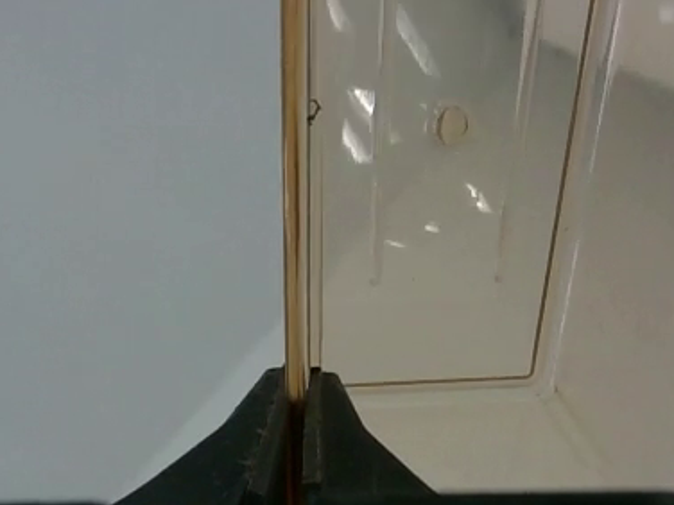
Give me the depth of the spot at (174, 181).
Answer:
57.6 cm.
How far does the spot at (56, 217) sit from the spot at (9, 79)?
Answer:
10.8 cm.
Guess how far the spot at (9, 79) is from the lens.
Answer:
45.8 cm.
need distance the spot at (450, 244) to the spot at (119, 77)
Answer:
39.3 cm.
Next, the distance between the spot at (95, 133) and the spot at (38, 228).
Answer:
8.2 cm.
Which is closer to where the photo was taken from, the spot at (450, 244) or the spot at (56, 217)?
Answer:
The spot at (450, 244).
